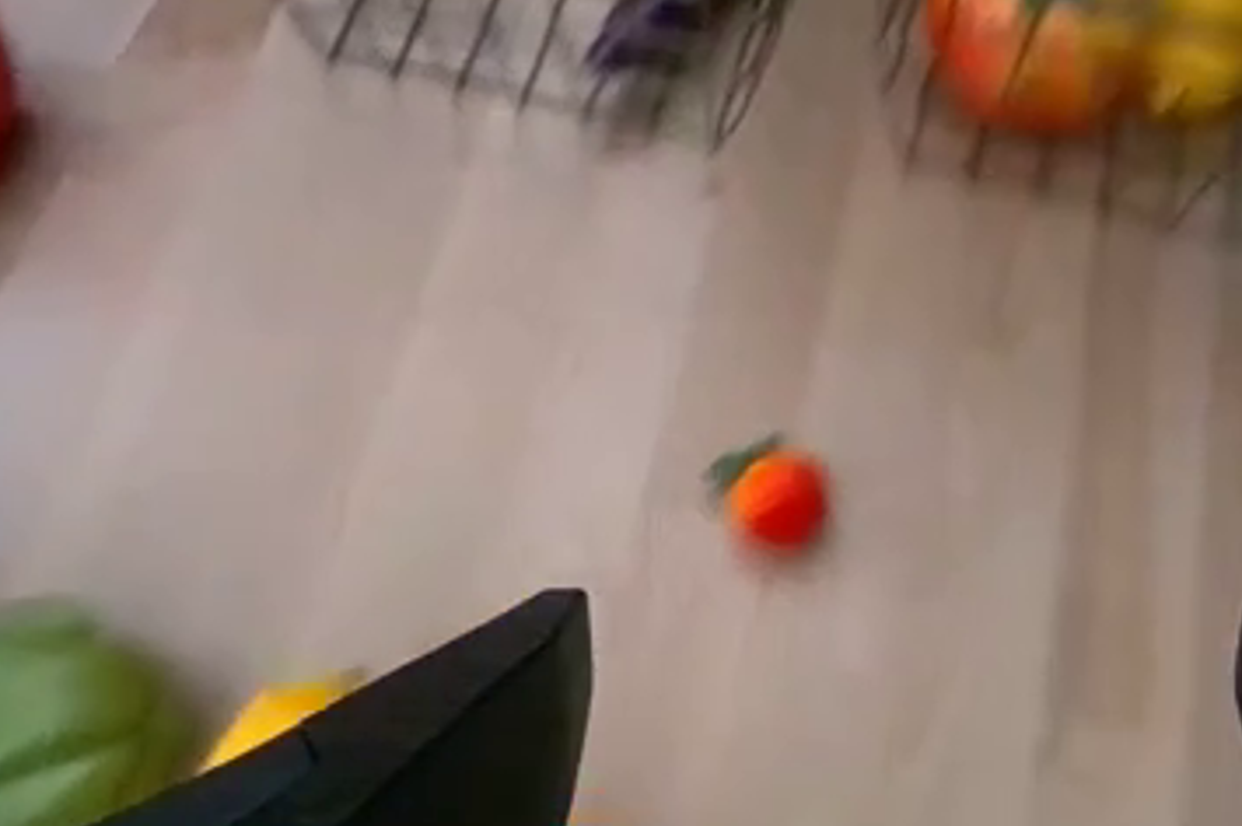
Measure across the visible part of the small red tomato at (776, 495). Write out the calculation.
Real size ≈ 3.3 cm
Endpoints: (730, 521), (825, 469)
Apparent size = √((825 − 730)² + (521 − 469)²) = 108 px
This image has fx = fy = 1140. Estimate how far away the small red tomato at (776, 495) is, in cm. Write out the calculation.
Distance = focal length × real size ÷ apparent size = 1140 × 3.3 ÷ 108 = 34.8 cm
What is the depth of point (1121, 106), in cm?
42.3
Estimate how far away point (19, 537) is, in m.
0.35
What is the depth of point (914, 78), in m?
0.44
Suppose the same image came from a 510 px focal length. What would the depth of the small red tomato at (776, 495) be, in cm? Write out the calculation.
Distance = focal length × real size ÷ apparent size = 510 × 3.3 ÷ 108 = 15.6 cm
